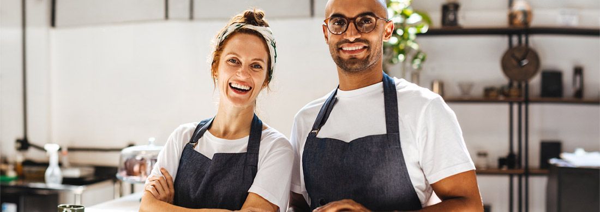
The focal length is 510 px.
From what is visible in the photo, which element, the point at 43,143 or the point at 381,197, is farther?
the point at 43,143

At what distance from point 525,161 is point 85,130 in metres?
4.48

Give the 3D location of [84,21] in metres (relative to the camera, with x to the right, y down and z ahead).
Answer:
(-2.18, -0.86, 5.18)

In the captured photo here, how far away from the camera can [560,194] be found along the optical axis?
457 centimetres

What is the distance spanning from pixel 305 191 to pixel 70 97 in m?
4.05

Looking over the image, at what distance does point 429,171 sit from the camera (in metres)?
1.68

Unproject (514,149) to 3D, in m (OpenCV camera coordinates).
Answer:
(2.27, 0.46, 5.40)

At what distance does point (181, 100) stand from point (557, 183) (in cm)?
351

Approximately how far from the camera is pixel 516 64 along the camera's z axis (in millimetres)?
5074

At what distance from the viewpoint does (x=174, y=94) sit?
189 inches

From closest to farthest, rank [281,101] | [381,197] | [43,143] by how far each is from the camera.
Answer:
[381,197] < [281,101] < [43,143]

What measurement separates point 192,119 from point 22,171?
182cm

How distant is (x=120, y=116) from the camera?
5.05 m

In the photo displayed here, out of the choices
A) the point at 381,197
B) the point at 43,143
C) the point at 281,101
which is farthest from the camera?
the point at 43,143

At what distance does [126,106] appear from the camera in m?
5.02

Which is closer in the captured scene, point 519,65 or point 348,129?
point 348,129

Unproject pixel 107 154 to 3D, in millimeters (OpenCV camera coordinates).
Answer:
(-1938, 491, 5125)

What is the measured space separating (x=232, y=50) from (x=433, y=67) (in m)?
3.91

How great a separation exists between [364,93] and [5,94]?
4.37m

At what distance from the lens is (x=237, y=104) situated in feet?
6.29

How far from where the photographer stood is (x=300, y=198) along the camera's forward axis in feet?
6.62

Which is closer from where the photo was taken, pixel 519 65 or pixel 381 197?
pixel 381 197

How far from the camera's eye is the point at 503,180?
212 inches
